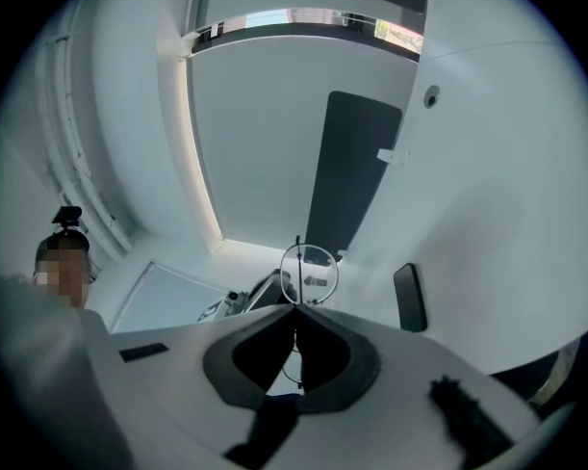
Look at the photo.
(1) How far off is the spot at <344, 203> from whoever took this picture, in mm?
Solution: About 576 mm.
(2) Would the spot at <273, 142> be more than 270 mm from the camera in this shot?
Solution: yes
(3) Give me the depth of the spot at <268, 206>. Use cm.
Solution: Roughly 80.2 cm from the viewpoint.
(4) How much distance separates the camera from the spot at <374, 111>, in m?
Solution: It's 0.318 m away.
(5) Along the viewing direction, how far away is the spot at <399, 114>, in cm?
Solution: I'd say 30.1 cm.
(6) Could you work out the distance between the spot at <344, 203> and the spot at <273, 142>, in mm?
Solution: Somewhere around 400 mm.
